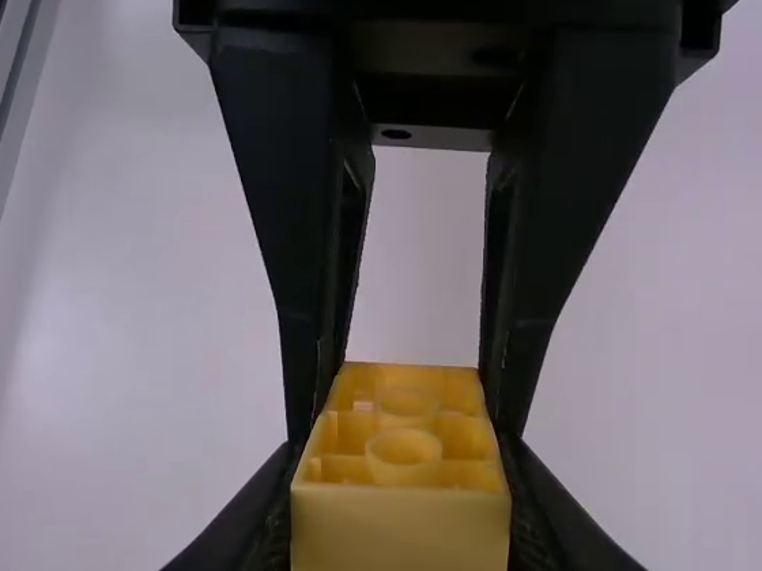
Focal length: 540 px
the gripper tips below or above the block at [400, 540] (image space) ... above
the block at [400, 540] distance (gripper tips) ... 2 centimetres
